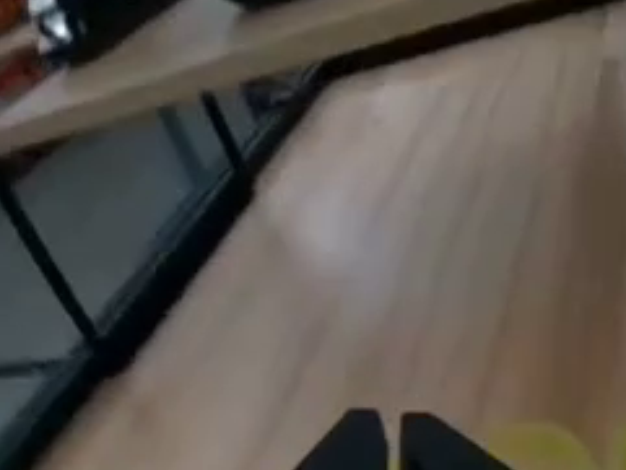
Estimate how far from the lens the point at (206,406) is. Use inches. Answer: Looks like 15.7 in.
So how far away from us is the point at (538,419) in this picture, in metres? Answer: I'd estimate 0.305 m.
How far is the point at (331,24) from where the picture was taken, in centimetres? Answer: Depth: 31.4 cm.
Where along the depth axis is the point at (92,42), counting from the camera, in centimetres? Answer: Close to 43.9 cm.
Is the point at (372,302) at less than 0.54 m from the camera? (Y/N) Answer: Y
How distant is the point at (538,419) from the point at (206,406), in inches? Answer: Close to 6.5 in.
